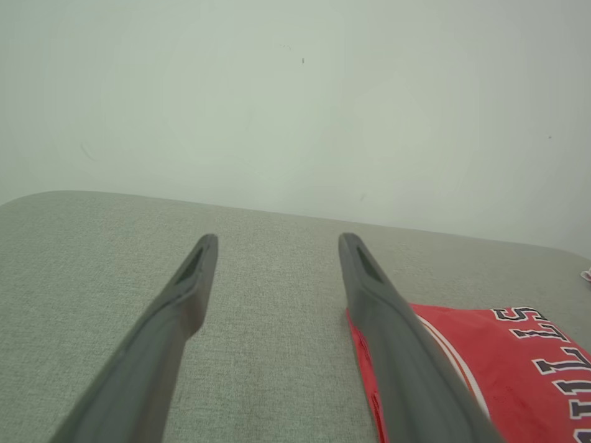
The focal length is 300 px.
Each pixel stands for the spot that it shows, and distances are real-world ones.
Prompt: Between pixel 13,322 and pixel 377,247, how far is it? No need to be exact.
Response: 41cm

Prompt: Estimate how far from the lens pixel 52,220 is. No need to be exact.
Response: 36cm

Prompt: How far is pixel 40,217 from me, looking through this camera? No need to be exact.
Response: 36cm

Prompt: Depth reading at pixel 377,247? No need to be exact.
Response: 43cm

Prompt: Checking: how far is pixel 0,82 from my camera right now? No need to be exact.
Response: 50cm

Prompt: If I'm looking through this camera, how far away is pixel 13,322? No need to be exact.
Response: 21cm

Prompt: Tell me the distance from the viewpoint to pixel 96,361. No need to be exact.
Response: 20cm

